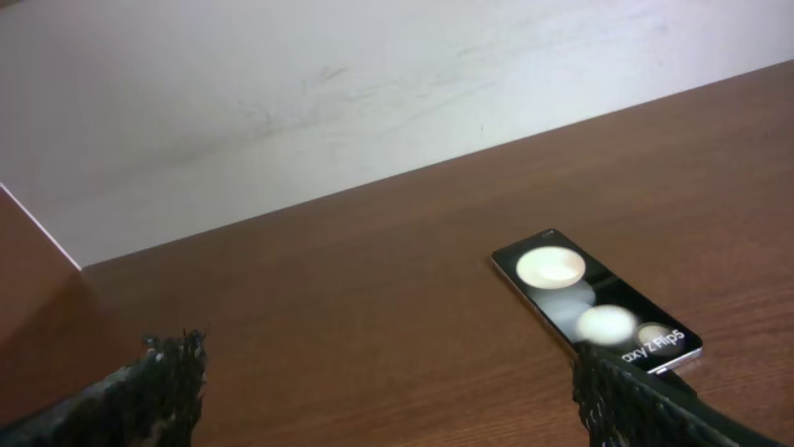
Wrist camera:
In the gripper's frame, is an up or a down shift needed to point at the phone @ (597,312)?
down
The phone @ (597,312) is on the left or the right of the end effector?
right
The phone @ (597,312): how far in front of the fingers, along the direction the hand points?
about 6.6 inches
